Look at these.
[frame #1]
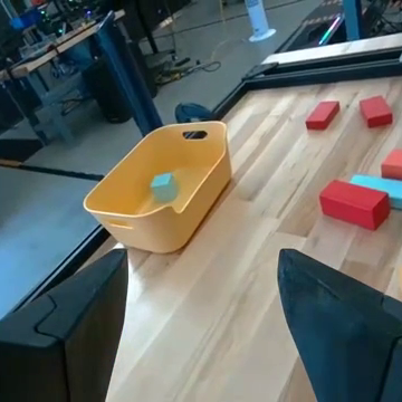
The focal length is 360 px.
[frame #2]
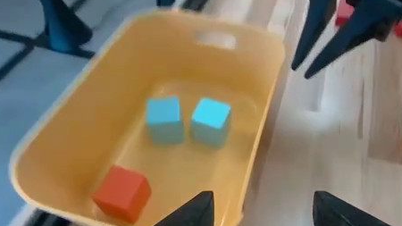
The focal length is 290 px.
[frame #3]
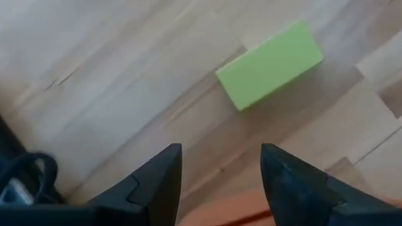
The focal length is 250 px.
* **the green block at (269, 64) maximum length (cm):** 6.0
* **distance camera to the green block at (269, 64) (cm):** 15.3
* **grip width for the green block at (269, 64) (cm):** 2.8
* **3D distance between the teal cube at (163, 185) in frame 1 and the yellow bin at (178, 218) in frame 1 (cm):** 11.7
